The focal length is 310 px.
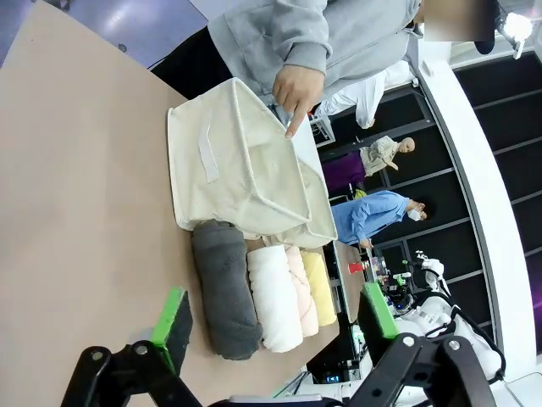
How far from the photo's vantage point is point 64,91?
29.5 cm

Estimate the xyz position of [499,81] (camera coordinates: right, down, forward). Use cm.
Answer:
(358.2, -198.1, 356.3)

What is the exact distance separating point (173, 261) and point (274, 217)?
18.3cm

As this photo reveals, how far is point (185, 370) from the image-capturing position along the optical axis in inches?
14.15

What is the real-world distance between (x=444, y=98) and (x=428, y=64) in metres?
0.629

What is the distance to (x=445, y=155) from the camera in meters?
3.930

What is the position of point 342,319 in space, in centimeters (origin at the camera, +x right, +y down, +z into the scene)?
(49.0, 75.3, 196.2)

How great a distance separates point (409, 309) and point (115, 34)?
6.607ft

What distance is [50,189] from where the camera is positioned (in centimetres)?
25.7

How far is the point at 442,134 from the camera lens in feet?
12.994

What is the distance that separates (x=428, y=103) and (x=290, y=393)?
4.557 m

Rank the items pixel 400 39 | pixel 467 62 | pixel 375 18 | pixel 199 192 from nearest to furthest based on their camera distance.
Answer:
1. pixel 199 192
2. pixel 375 18
3. pixel 400 39
4. pixel 467 62

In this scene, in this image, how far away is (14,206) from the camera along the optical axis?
0.213 meters

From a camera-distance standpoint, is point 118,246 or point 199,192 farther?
point 199,192

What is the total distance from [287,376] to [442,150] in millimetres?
4330

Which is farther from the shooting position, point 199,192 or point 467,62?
point 467,62

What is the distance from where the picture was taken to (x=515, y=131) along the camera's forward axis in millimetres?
3378

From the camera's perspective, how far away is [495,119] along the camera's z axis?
11.623 feet

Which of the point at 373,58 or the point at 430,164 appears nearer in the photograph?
the point at 373,58

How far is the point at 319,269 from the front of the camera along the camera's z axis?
34.03 inches

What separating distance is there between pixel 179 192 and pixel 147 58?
1.585 meters

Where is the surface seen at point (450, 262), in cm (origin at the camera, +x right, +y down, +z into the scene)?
(255.8, 76.5, 379.9)

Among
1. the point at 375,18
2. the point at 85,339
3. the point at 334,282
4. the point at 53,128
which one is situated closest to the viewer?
the point at 85,339
